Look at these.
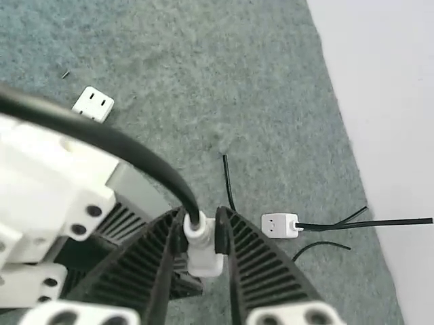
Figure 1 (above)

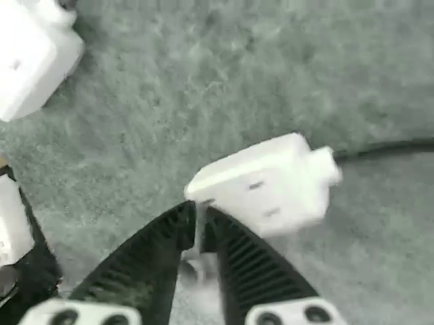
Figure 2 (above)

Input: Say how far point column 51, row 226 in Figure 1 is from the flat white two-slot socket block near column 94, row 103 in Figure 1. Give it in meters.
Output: 0.224m.
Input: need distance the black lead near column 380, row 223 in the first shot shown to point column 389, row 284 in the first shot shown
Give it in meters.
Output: 0.253m.
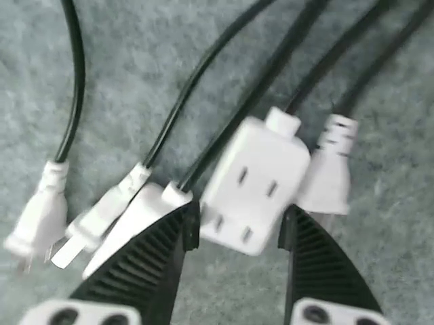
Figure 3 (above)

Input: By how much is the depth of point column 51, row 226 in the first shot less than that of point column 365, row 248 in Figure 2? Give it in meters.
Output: 0.030m.
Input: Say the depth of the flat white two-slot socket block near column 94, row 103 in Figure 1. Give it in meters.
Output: 0.303m.
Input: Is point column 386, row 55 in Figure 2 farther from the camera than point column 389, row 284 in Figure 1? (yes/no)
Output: No.
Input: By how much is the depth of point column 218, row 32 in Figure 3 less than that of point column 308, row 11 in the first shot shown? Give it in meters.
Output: 0.412m.
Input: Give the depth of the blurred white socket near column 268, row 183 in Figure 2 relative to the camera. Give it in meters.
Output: 0.111m.
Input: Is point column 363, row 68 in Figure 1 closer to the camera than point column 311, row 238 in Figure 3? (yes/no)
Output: No.
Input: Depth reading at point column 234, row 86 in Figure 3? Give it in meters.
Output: 0.120m.
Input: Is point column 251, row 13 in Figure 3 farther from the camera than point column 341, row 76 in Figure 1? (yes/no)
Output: No.
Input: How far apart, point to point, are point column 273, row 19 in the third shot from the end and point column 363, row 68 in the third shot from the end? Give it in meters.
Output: 0.158m.
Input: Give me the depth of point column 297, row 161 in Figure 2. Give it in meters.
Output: 0.106m.
